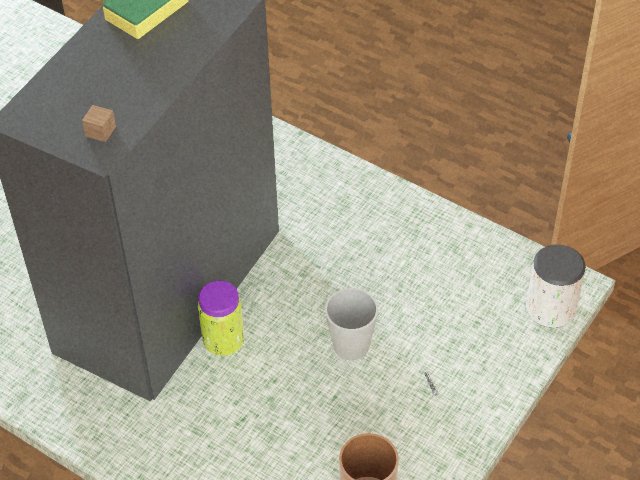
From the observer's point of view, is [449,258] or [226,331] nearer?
[226,331]

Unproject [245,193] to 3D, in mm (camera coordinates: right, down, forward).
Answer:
(-106, -66, 1952)

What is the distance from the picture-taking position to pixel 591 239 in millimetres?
2912

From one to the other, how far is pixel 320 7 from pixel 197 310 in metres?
1.782

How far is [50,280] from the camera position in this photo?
1.826 metres

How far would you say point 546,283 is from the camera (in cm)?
193.2

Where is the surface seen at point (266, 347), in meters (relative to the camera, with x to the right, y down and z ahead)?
(-0.078, 0.156, 1.994)

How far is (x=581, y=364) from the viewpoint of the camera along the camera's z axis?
2.867 m

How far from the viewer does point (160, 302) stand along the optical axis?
72.12 inches

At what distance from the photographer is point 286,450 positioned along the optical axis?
1.886 metres

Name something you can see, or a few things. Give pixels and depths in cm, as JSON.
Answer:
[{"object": "cube", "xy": [99, 123], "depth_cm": 158.7}, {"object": "jar", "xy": [221, 318], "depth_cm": 191.4}]

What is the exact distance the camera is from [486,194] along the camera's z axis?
10.391ft

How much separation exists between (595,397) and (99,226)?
146.7cm

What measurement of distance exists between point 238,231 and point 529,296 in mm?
433

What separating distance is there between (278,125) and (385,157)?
995 mm

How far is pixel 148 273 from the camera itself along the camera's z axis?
69.45 inches

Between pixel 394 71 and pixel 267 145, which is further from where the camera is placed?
pixel 394 71
